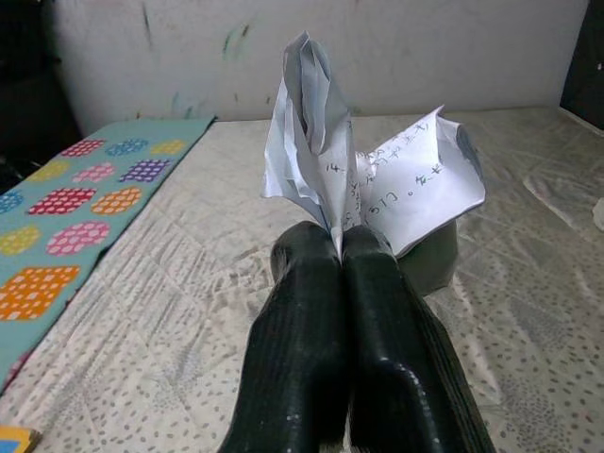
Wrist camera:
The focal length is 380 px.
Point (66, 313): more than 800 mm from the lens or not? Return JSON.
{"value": false}
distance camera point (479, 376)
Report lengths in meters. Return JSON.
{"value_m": 0.500}
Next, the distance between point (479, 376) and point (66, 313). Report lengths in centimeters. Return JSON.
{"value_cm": 66.3}
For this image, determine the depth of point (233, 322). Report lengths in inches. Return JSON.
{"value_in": 23.8}
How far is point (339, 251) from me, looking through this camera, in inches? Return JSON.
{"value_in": 3.4}
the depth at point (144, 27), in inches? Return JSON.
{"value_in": 51.8}
